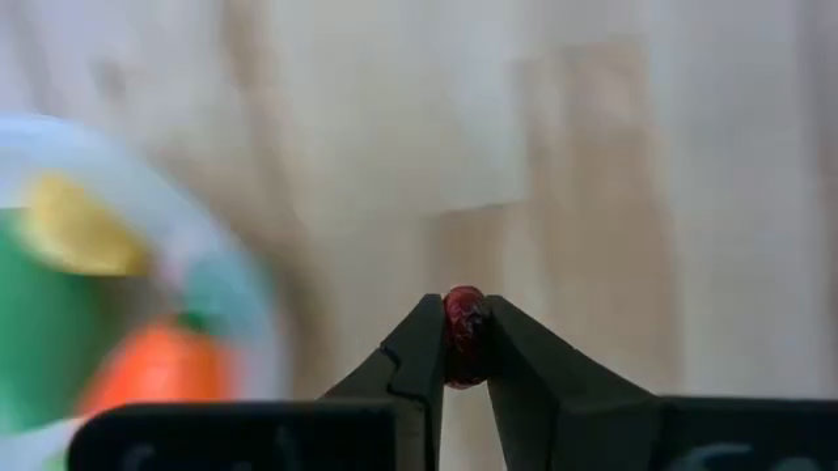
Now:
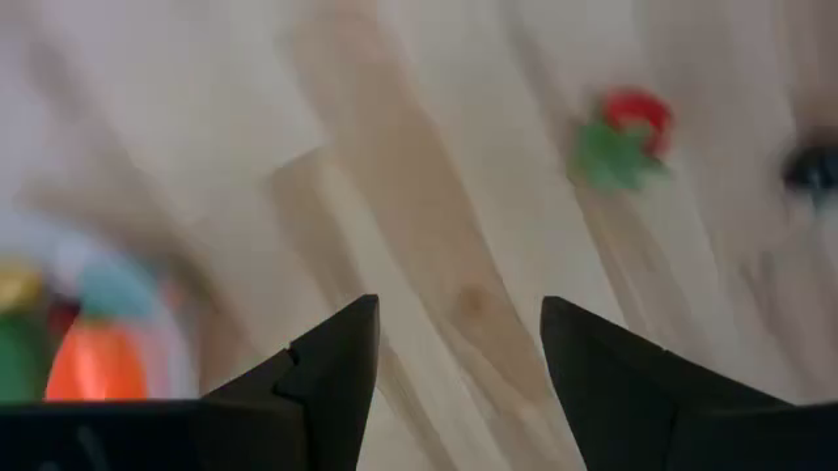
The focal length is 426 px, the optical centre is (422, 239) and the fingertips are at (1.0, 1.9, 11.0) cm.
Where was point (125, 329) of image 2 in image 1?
[219, 341]
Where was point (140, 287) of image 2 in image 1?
[254, 303]
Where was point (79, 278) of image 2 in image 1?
[187, 269]
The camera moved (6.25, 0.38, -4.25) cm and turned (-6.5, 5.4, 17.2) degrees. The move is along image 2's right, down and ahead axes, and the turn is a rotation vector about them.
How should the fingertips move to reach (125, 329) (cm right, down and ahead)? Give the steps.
In image 1: (219, 341)
Lens distortion: small
With the camera's turn undone = (219, 341) rotated by (6.5, -5.4, -17.2) degrees = (208, 357)
Shift in x = 208 - 125 = 83 px
Pixels from centre = 208 - 422 = -214 px
Depth = (focal length * move right - pixels from centre * move ahead) / shift = (426 * 6.25 - (-214) * (-4.25)) / 83 = (2662.5 - 909.5) / 83 = 1753 / 83 = 21.1 cm
Right of the camera: about -15.0 cm
Down from the camera: about 4.5 cm
Offset = (right, down, depth) - fingertips = (-15.0, 4.5, 21.1) - (1.0, 1.9, 11.0) = (-16.0, 2.6, 10.1) cm
If I closed now, would that point be between the fingertips? no
